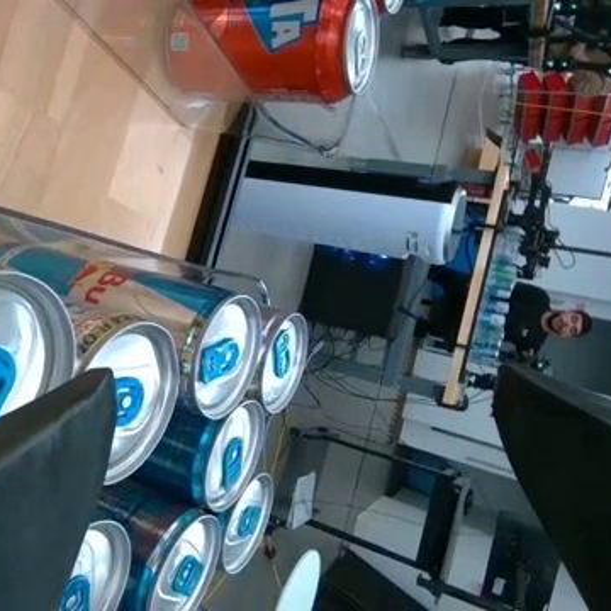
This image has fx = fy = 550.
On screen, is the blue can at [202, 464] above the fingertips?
no
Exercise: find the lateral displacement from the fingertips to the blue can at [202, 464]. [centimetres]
left by 3.0cm
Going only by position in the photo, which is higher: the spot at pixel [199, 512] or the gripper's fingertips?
the gripper's fingertips
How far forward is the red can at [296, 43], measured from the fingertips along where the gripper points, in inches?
9.4in
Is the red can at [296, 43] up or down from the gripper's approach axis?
up
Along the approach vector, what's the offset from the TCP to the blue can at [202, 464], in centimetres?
9.8cm
